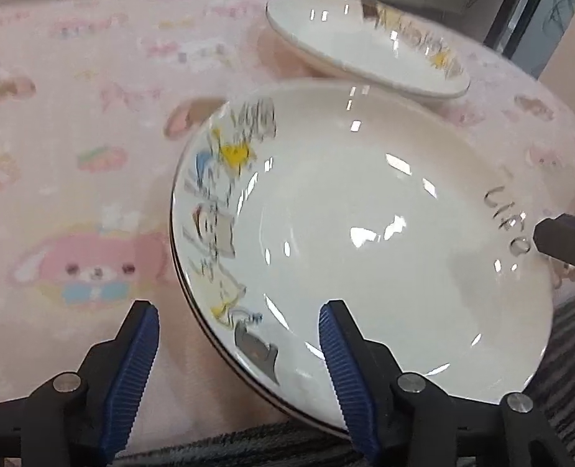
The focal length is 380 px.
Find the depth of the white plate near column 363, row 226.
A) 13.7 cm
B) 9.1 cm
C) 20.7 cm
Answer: C
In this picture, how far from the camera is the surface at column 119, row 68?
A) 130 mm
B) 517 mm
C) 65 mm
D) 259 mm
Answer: D
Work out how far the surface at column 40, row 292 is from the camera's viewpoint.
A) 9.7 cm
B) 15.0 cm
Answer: B
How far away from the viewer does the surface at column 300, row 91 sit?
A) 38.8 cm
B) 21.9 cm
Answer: B
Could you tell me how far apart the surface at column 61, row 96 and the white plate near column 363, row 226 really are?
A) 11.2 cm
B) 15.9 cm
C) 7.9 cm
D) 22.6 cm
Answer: D
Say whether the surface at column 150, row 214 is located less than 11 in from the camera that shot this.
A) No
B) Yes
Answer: B
